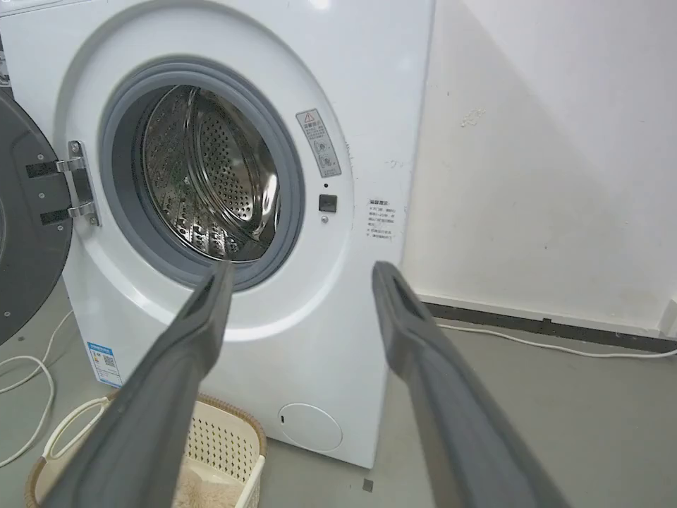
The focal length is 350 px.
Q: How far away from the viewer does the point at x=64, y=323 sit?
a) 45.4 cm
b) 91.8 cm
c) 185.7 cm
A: b)
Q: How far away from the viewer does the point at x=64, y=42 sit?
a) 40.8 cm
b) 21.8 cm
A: a)
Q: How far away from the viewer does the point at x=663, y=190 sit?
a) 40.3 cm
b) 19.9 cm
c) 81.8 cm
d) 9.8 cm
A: c)
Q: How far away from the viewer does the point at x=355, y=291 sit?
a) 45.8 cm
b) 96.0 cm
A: a)
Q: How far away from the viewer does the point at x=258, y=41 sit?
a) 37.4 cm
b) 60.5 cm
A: a)
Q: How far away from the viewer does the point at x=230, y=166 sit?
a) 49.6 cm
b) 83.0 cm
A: b)
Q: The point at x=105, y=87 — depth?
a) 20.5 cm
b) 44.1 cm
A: b)
